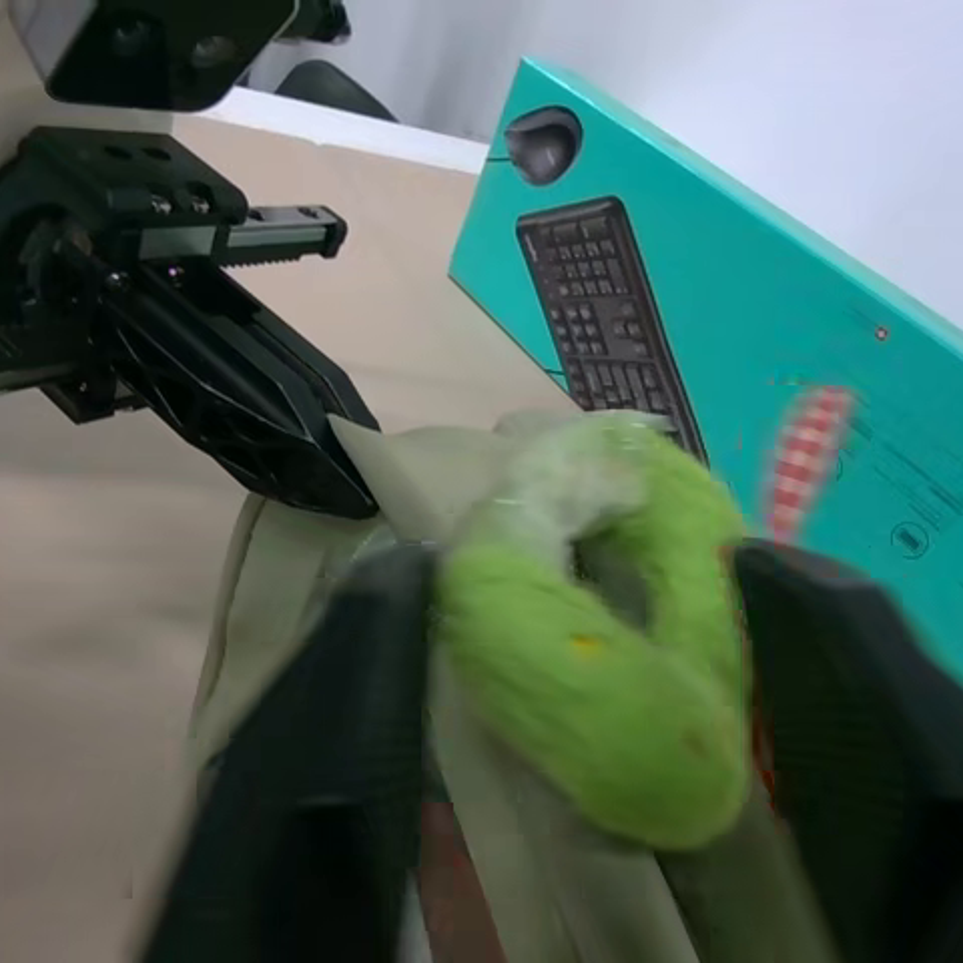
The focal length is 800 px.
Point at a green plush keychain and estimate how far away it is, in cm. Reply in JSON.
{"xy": [626, 711], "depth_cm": 8.1}
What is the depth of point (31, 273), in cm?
16.0
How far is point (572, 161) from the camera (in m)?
0.487
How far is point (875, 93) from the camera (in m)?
0.653
